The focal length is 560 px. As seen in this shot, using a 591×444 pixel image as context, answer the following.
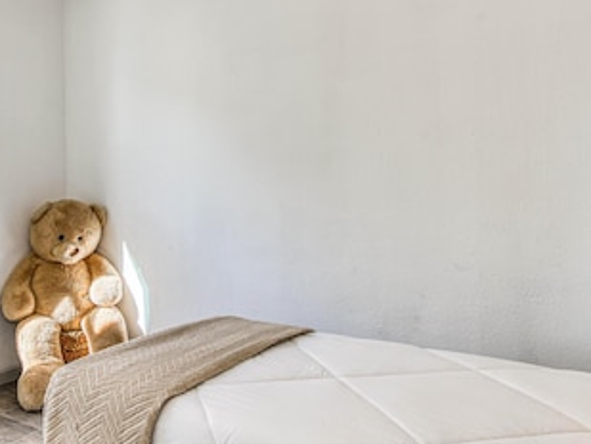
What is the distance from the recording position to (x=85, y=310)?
10.5ft

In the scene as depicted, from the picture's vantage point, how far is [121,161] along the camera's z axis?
10.5 feet

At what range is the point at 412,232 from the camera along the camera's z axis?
2458 mm

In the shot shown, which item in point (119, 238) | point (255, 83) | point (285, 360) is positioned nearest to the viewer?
point (285, 360)

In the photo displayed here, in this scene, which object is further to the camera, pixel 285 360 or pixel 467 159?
pixel 467 159

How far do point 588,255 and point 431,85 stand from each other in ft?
2.81

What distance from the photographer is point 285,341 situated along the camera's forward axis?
83.4 inches

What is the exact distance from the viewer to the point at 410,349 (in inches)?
81.6

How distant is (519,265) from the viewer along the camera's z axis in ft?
7.50

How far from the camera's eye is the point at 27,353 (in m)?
2.93

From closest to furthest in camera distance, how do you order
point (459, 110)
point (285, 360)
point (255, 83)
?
1. point (285, 360)
2. point (459, 110)
3. point (255, 83)

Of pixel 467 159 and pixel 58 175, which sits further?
pixel 58 175

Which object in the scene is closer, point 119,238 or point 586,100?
point 586,100

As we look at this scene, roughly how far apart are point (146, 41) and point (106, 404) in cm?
214

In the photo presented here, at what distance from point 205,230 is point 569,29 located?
72.7 inches

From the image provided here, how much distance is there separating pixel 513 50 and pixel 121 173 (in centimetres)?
214

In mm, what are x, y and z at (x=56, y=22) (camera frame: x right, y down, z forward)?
(-1526, -1272, 3328)

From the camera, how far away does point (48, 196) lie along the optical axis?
11.0 feet

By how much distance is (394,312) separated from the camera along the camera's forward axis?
253 cm

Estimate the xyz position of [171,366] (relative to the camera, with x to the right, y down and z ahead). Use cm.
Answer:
(-40, 45, 178)

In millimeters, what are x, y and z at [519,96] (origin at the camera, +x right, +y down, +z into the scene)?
(835, -484, 2221)

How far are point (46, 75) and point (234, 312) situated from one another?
1883 millimetres

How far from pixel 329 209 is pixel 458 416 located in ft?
4.09
